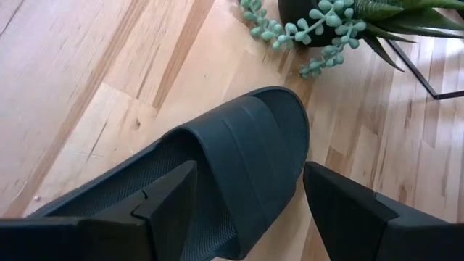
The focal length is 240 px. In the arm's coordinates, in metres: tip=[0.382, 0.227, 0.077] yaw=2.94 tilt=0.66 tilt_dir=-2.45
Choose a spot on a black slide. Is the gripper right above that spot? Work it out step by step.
Black slide: at (239, 156)
Spot straight below the gripper: (221, 171)
Error right in the image ≈ 0.013 m
Error up in the image ≈ 0.009 m
Image right, in the arm's axes = (cos(yaw), sin(yaw)) = (cos(2.94), sin(2.94)) = (-0.980, 0.200)
Image up, in the arm's axes = (-sin(yaw), cos(yaw)) = (-0.200, -0.980)
Move = error right × image right + error up × image up = 0.013 × (-0.980, 0.200) + 0.009 × (-0.200, -0.980) = (-0.015, -0.006) m
Target = tip + move = (0.382, 0.227) + (-0.015, -0.006) = (0.367, 0.221) m
Distance to move = √((-0.015)² + (-0.006)²) = 0.016 m
Lined up (within 0.02 m)? 0.016 < 0.02, so yes
